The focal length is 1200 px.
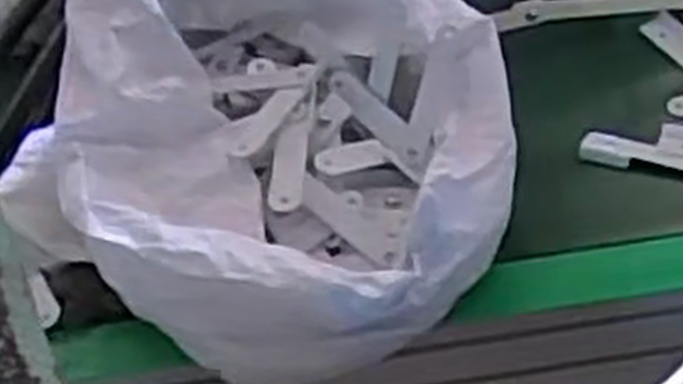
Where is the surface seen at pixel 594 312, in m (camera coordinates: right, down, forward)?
(0.154, 0.074, 0.721)

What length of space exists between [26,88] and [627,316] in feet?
1.757

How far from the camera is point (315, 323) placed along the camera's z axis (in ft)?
2.279

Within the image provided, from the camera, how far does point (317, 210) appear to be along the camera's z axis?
742mm

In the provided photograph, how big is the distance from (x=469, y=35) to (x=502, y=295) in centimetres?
16.5

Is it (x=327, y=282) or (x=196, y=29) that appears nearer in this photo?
(x=327, y=282)

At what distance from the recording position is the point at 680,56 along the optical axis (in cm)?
87.6

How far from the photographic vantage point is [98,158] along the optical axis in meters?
0.739

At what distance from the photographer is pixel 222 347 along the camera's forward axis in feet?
2.304

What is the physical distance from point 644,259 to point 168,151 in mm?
296

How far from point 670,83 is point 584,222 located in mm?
341

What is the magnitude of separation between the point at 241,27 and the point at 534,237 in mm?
262

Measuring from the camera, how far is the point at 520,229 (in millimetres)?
773

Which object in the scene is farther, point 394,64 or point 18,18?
point 18,18

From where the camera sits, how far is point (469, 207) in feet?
2.293

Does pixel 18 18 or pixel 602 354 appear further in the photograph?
pixel 18 18

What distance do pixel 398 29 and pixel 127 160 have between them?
0.184 m

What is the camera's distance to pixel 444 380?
764 millimetres

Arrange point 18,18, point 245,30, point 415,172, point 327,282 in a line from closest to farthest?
1. point 327,282
2. point 415,172
3. point 245,30
4. point 18,18

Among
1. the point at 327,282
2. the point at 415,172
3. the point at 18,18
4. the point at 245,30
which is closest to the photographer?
the point at 327,282

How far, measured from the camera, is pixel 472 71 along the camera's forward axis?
29.51 inches

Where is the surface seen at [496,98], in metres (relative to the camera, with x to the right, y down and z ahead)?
(0.098, -0.059, 0.749)

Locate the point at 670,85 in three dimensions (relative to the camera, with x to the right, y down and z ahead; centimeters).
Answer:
(29.9, -9.8, 106.1)
